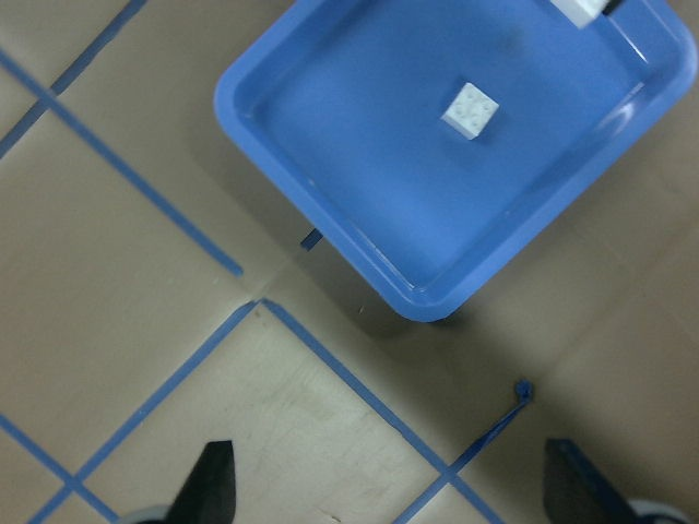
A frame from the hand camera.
- What's the depth to pixel (308, 405)? Round it.
- 0.46m
- Pixel (430, 400) and pixel (572, 336): distance? Round it.
- 0.14m
- At what distance from the camera does pixel (430, 400) appear? Round it.
- 0.47m
- What depth would a depth sensor at the camera report for pixel (133, 400)? Round it.
- 0.46m
- Report the depth value at pixel (613, 145). Round it.
- 0.41m
- Distance, pixel (613, 145) to pixel (480, 421)? Round it.
- 0.27m
